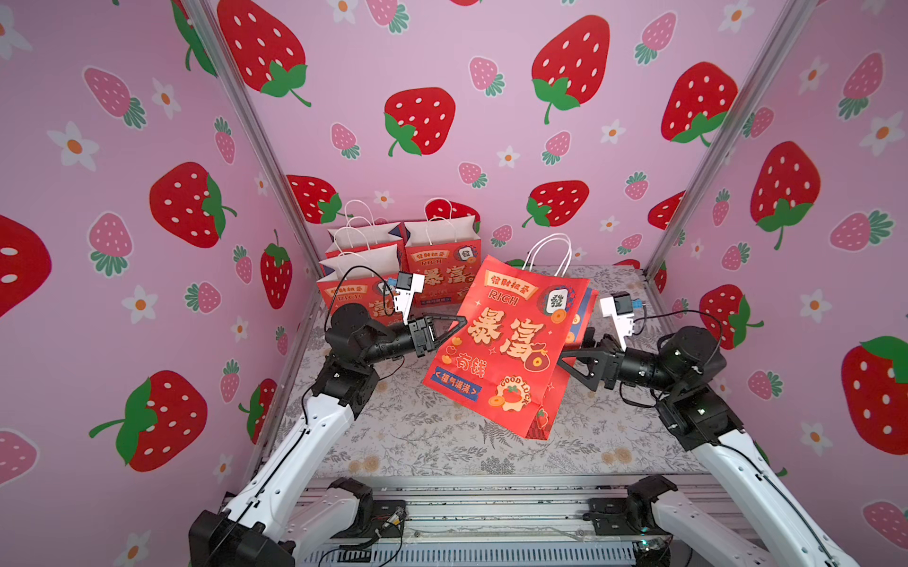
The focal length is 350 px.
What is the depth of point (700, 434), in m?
0.475
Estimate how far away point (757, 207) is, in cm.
80.9
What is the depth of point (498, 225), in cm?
113.3
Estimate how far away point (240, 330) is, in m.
0.834
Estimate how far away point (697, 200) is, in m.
1.016
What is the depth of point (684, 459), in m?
0.836
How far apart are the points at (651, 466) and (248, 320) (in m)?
1.048
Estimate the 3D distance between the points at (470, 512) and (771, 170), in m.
1.018
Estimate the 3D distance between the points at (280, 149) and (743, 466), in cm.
117.2
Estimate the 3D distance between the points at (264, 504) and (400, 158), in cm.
84.6
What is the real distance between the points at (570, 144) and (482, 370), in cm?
69.3
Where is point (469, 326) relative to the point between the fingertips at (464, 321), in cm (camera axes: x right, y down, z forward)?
0.9, 0.9, -0.1
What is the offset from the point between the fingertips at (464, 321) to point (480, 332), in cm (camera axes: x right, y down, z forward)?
3.0, 1.9, -1.6
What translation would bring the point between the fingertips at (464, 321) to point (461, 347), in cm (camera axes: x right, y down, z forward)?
-0.4, 4.6, -1.7
